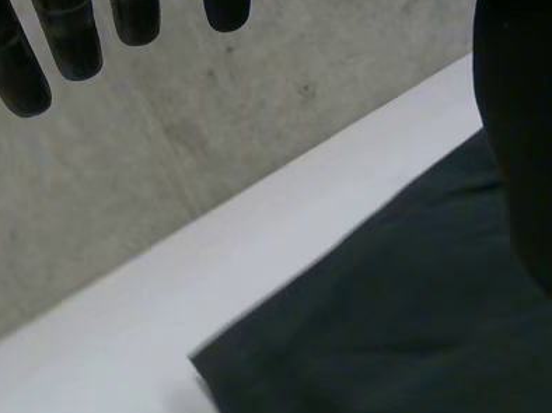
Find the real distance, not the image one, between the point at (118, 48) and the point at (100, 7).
That's roughly 4.8 cm.

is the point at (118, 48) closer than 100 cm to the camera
Yes

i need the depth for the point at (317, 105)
Roughly 77.0 cm from the viewpoint.

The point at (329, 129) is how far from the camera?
Approximately 78.4 cm.

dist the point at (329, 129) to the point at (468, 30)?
I'd say 28.5 cm.

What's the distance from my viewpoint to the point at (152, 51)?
It's 66.3 cm away.

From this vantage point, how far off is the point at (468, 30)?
Estimated at 87.0 cm.

